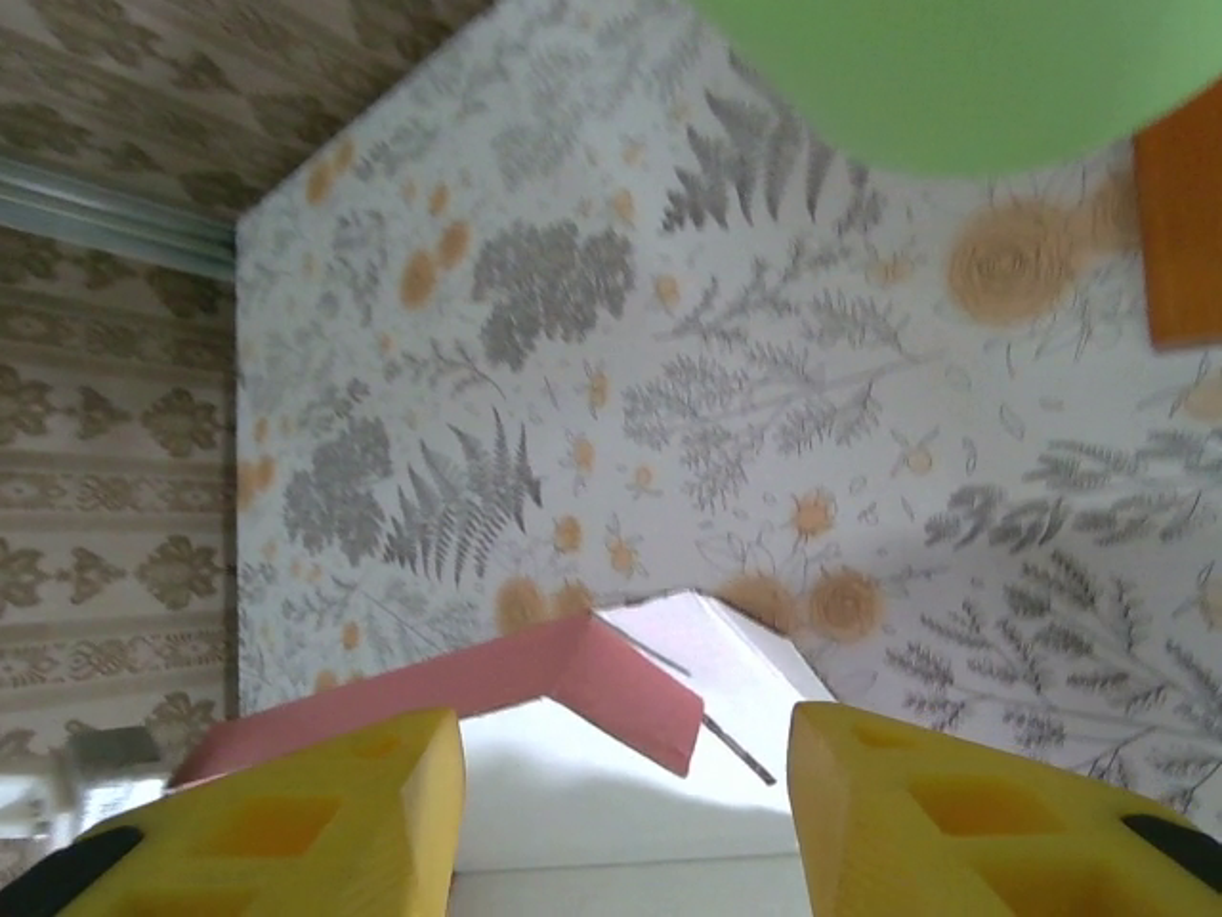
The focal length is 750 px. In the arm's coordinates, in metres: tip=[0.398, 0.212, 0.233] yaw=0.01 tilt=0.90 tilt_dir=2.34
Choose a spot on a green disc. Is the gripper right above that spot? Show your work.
Green disc: at (955, 77)
Spot straight below the gripper: (1034, 633)
Error right in the picture ≈ 0.041 m (measured in the arm's xy plane; from this camera angle, the point appears left of the landing spot)
Error up in the picture ≈ 0.084 m
Picture right, in the arm's axes = (cos(yaw), sin(yaw)) = (cos(0.01), sin(0.01)) = (1.000, 0.010)
Picture up, in the arm's axes = (-sin(yaw), cos(yaw)) = (-0.010, 1.000)
Move = error right × picture right + error up × picture up = 0.041 × (1.000, 0.010) + 0.084 × (-0.010, 1.000) = (0.040, 0.084) m
New position = tip + move = (0.398, 0.212) + (0.040, 0.084) = (0.438, 0.296) m
Distance to move = √(0.040² + 0.084²) = 0.093 m
Lined up (within 0.02 m)? 0.093 ≥ 0.02, so no
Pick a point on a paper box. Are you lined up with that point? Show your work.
Paper box: at (573, 692)
Spot straight below the gripper: (1034, 633)
Error right in the picture ≈ -0.054 m
Error up in the picture ≈ -0.003 m
Picture right, in the arm's axes = (cos(yaw), sin(yaw)) = (cos(0.01), sin(0.01)) = (1.000, 0.010)
Picture up, in the arm's axes = (-sin(yaw), cos(yaw)) = (-0.010, 1.000)
Move = error right × picture right + error up × picture up = -0.054 × (1.000, 0.010) + (-0.003) × (-0.010, 1.000) = (-0.054, -0.004) m
New position = tip + move = (0.398, 0.212) + (-0.054, -0.004) = (0.344, 0.208) m
Distance to move = √((-0.054)² + (-0.004)²) = 0.054 m
Lined up (within 0.02 m)? 0.054 ≥ 0.02, so no
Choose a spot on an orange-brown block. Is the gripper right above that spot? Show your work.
Orange-brown block: at (1180, 230)
Spot straight below the gripper: (1034, 633)
Error right in the picture ≈ 0.056 m
Error up in the picture ≈ 0.120 m
Picture right, in the arm's axes = (cos(yaw), sin(yaw)) = (cos(0.01), sin(0.01)) = (1.000, 0.010)
Picture up, in the arm's axes = (-sin(yaw), cos(yaw)) = (-0.010, 1.000)
Move = error right × picture right + error up × picture up = 0.056 × (1.000, 0.010) + 0.120 × (-0.010, 1.000) = (0.055, 0.121) m
New position = tip + move = (0.398, 0.212) + (0.055, 0.121) = (0.453, 0.333) m
Distance to move = √(0.055² + 0.121²) = 0.133 m
Lined up (within 0.02 m)? 0.133 ≥ 0.02, so no
